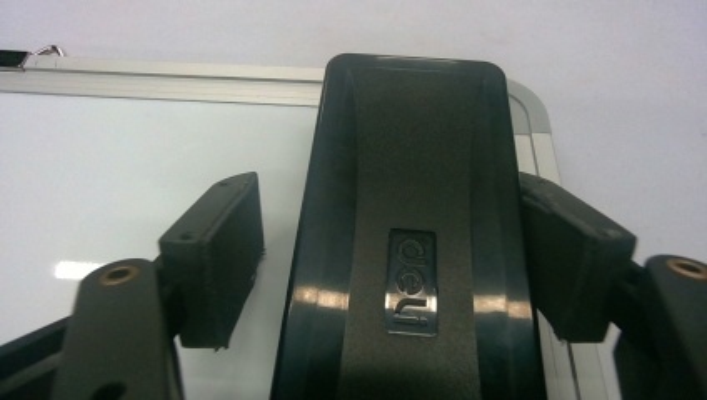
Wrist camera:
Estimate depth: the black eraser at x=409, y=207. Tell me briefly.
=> About 3 in.
